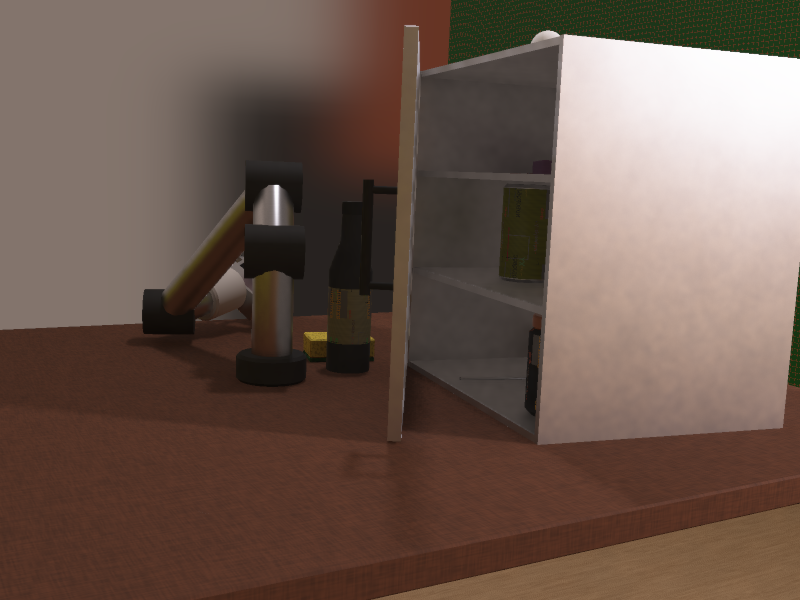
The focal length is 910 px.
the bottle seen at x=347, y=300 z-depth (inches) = 48
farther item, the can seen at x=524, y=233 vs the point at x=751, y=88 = can seen at x=524, y=233
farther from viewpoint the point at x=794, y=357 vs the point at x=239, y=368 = point at x=794, y=357
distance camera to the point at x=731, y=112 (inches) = 38
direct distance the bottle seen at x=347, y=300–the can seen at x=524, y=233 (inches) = 10
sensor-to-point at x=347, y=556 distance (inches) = 25
